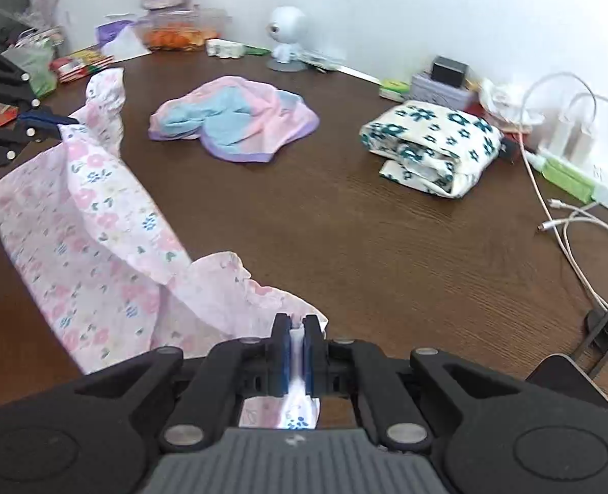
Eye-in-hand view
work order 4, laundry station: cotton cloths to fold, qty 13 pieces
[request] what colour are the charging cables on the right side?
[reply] white
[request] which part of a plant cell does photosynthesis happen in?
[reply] the chloroplast
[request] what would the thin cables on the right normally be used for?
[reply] charging or connecting devices
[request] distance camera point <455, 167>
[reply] 15.7 inches from the camera.
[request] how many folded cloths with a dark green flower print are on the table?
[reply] just one
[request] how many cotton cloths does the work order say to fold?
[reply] the work order says to fold 13 pieces.
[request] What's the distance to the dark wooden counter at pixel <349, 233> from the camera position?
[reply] Roughly 14.7 inches.
